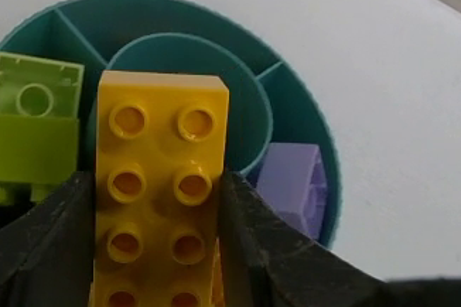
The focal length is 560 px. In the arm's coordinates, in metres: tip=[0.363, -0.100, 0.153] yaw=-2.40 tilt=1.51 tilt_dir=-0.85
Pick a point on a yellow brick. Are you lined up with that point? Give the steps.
Yellow brick: at (161, 122)
Where the gripper would land if it went straight down: (154, 182)
Gap right in the picture ≈ -0.005 m
Gap up in the picture ≈ 0.006 m
Picture right, in the arm's axes = (cos(yaw), sin(yaw)) = (cos(-2.40), sin(-2.40)) = (-0.737, -0.675)
Picture up, in the arm's axes = (-sin(yaw), cos(yaw)) = (0.675, -0.737)
Move = gap right × picture right + gap up × picture up = -0.005 × (-0.737, -0.675) + 0.006 × (0.675, -0.737) = (0.008, -0.001) m
Goal = tip + move = (0.363, -0.100) + (0.008, -0.001) = (0.371, -0.101) m
Length of the move = √(0.008² + (-0.001)²) = 0.008 m
Lined up (within 0.02 m)? 0.008 < 0.02, so yes
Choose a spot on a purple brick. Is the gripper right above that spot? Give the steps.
Purple brick: at (290, 178)
Where the gripper would land if it went straight down: (154, 182)
Gap right in the picture ≈ 0.061 m
Gap up in the picture ≈ 0.028 m
Picture right, in the arm's axes = (cos(yaw), sin(yaw)) = (cos(-2.40), sin(-2.40)) = (-0.737, -0.675)
Picture up, in the arm's axes = (-sin(yaw), cos(yaw)) = (0.675, -0.737)
Move = gap right × picture right + gap up × picture up = 0.061 × (-0.737, -0.675) + 0.028 × (0.675, -0.737) = (-0.026, -0.062) m
Goal = tip + move = (0.363, -0.100) + (-0.026, -0.062) = (0.337, -0.162) m
Length of the move = √((-0.026)² + (-0.062)²) = 0.067 m
Lined up (within 0.02 m)? 0.067 ≥ 0.02, so no
